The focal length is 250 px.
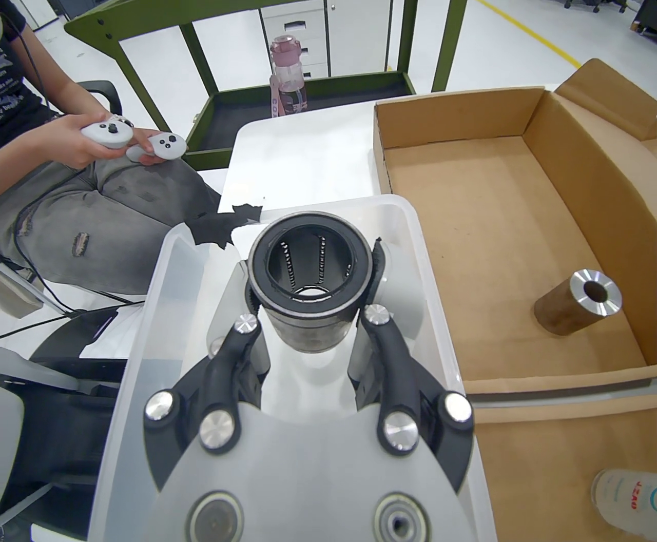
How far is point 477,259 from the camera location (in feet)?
0.804

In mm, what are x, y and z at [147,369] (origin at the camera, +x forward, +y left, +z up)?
(159, 115, -72)

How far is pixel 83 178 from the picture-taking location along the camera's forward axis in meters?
0.488

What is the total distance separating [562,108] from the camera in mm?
251

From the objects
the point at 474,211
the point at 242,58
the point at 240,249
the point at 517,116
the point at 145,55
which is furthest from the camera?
the point at 145,55

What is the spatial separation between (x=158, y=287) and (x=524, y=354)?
0.298 meters

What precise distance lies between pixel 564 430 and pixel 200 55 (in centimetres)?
115.5

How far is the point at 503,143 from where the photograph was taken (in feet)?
1.038

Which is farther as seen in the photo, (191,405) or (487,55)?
(487,55)

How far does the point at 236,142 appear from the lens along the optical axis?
0.427 meters

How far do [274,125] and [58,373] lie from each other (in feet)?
2.048

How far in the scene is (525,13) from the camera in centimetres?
208.9

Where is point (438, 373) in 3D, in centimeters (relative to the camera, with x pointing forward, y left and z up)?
(12.7, -6.2, -5.9)

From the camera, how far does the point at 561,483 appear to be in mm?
151

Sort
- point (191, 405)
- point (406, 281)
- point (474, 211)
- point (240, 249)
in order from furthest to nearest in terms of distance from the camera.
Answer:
point (474, 211) > point (240, 249) > point (406, 281) > point (191, 405)

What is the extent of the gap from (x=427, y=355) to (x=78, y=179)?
69.4 centimetres

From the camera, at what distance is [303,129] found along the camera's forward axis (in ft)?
1.350

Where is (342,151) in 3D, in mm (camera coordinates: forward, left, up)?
(368, -32, 167)

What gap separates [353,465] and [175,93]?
2690 mm

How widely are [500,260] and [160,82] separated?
9.688 ft

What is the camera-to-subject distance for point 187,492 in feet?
0.153

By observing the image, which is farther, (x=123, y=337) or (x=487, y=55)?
(x=487, y=55)

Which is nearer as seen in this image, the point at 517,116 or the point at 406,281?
the point at 406,281
